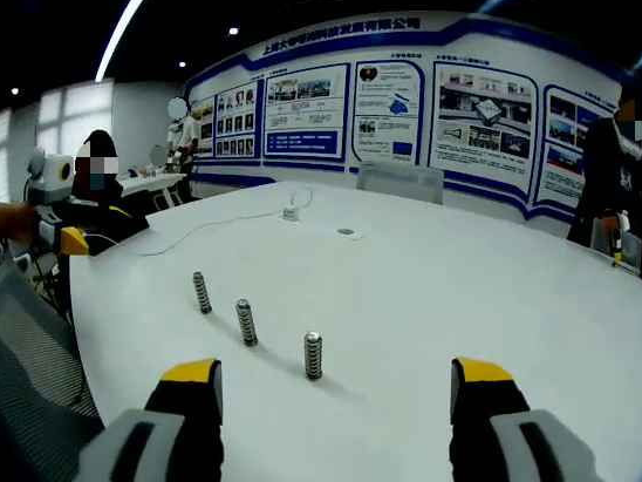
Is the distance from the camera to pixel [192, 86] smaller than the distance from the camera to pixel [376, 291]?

no

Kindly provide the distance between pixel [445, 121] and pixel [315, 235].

Just about 1.89 metres.

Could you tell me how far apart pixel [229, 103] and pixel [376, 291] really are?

The distance is about 3.80 metres.

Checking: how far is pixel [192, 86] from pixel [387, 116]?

About 3.88 metres.

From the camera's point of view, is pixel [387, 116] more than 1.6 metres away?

yes

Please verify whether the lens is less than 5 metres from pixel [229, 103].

yes

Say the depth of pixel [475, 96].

It's roughly 1.52 metres from the lens.

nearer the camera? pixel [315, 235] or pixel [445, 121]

Pixel [315, 235] is closest.

